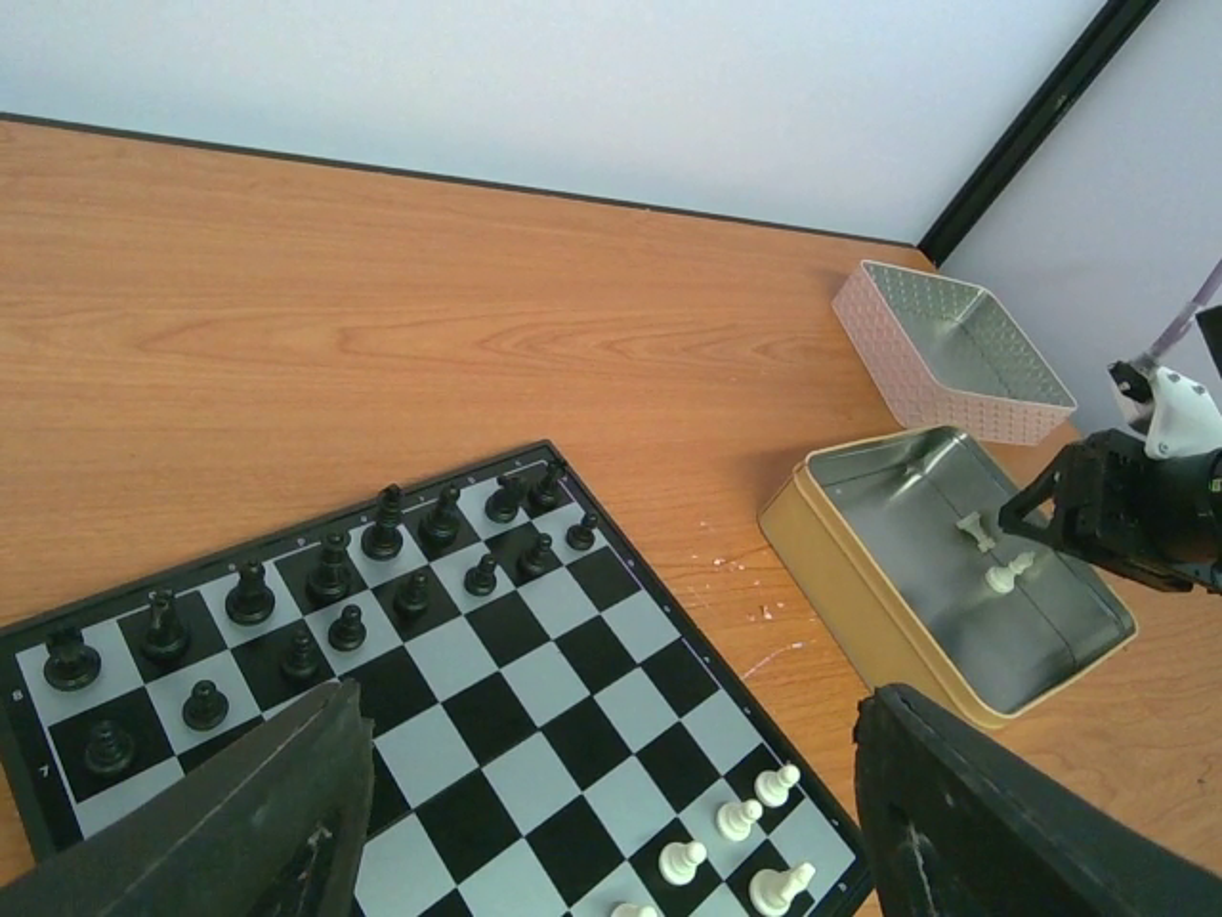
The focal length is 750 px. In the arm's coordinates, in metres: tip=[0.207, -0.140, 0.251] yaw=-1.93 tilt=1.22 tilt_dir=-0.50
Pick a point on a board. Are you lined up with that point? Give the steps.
Board: pixel (453, 661)
Going straight down, the gripper lands: below the image
Gap right in the image ≈ 0.007 m
Gap up in the image ≈ 0.124 m
Image right, in the arm's axes = (cos(yaw), sin(yaw)) = (cos(-1.93), sin(-1.93)) = (-0.352, -0.936)
Image up, in the arm's axes = (-sin(yaw), cos(yaw)) = (0.936, -0.352)
Move = gap right * image right + gap up * image up = 0.007 * (-0.352, -0.936) + 0.124 * (0.936, -0.352) = (0.114, -0.050) m
New position = tip + move = (0.207, -0.140) + (0.114, -0.050) = (0.321, -0.190) m
Distance to move = sqrt(0.114^2 + (-0.050)^2) = 0.124 m
Lined up (within 0.02 m)? 0.124 >= 0.02, so no
